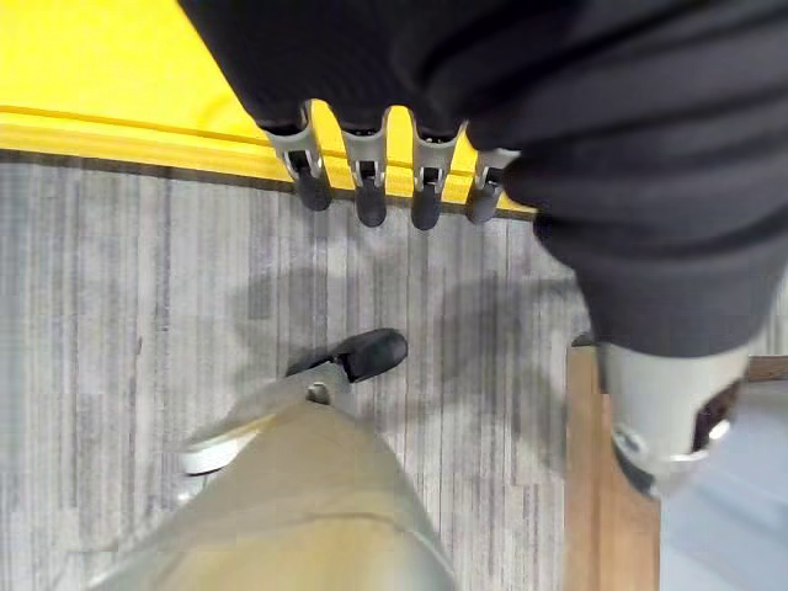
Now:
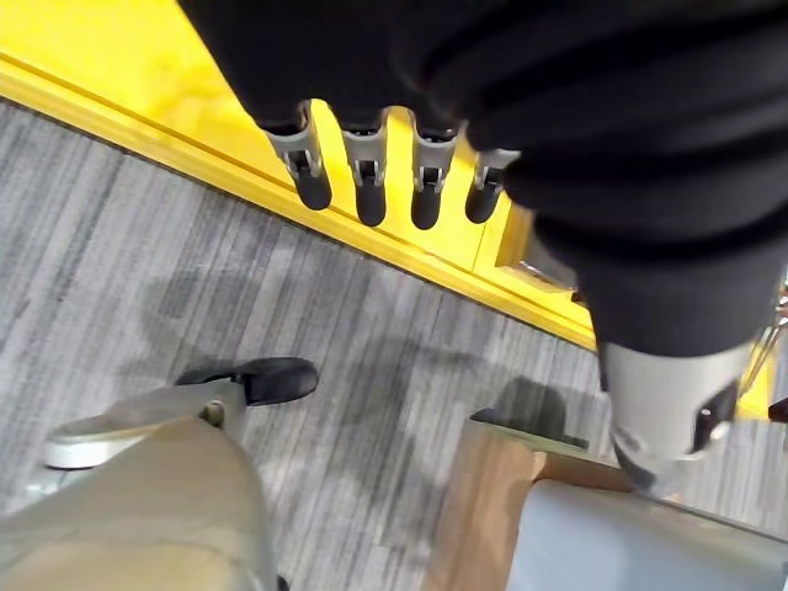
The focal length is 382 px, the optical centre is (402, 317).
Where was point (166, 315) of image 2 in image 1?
[256, 319]
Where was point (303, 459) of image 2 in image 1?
[416, 420]
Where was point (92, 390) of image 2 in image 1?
[217, 402]
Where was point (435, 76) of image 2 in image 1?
on the gripper
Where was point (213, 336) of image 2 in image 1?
[302, 328]
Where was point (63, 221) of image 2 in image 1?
[143, 259]
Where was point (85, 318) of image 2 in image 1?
[190, 340]
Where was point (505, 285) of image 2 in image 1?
hidden
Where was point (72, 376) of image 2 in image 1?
[196, 393]
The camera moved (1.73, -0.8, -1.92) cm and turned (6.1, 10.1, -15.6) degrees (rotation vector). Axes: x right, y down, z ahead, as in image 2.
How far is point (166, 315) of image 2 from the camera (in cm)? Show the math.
Match in image 1: (256, 319)
Lens distortion: small
With the camera's turn undone = (256, 319) rotated by (-6.1, -10.1, 15.6) degrees = (173, 309)
Shift in x = 173 - 166 = 7 px, too small to triangulate
Estimated depth ≈ 55.3 cm
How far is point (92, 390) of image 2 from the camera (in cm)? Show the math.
Match in image 1: (217, 402)
Lens distortion: small
With the camera's turn undone = (217, 402) rotated by (-6.1, -10.1, 15.6) degrees = (94, 387)
Shift in y = 387 - 390 = -3 px, too small to triangulate
Estimated depth ≈ 52.1 cm
